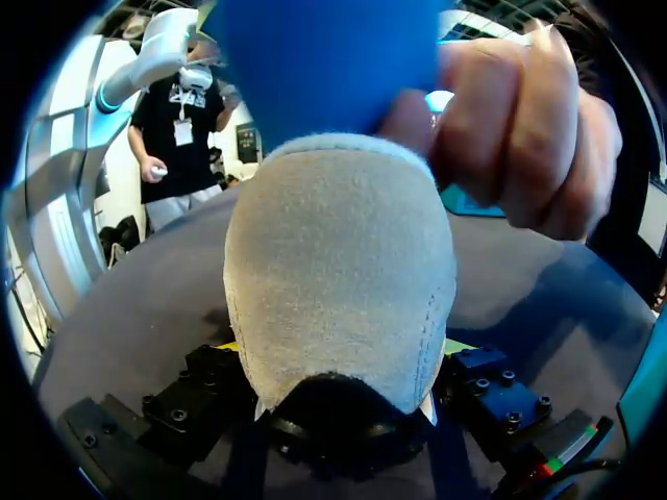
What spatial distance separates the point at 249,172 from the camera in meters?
3.879

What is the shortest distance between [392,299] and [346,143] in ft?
0.134

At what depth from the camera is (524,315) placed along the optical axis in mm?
146

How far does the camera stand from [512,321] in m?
0.143

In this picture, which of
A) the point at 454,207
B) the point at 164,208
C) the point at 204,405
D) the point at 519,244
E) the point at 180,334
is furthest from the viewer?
the point at 164,208

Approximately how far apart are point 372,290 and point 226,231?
1.132 feet

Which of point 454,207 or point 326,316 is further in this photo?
point 454,207

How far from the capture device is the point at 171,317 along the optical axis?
0.491ft

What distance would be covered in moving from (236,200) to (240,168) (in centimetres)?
405.2

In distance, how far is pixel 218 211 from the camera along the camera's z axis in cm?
43.1

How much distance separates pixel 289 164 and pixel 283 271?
2.7cm

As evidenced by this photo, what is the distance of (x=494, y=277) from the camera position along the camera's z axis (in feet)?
0.658

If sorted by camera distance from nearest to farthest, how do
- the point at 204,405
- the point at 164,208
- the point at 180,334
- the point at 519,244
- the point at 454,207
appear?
1. the point at 204,405
2. the point at 180,334
3. the point at 519,244
4. the point at 454,207
5. the point at 164,208

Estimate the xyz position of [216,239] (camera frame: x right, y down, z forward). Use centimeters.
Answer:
(-20.6, -2.7, 29.8)

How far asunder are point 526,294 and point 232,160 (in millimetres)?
4665

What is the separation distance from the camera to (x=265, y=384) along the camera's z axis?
0.060 m

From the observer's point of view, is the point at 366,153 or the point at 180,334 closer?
the point at 366,153

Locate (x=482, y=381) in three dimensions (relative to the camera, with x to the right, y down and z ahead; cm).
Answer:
(4.7, 4.4, 5.7)

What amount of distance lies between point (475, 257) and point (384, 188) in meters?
0.239

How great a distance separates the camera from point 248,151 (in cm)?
393.1

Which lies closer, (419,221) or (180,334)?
(419,221)

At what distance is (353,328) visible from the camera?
54mm

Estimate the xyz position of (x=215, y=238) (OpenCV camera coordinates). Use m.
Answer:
(-0.212, -0.029, 0.304)
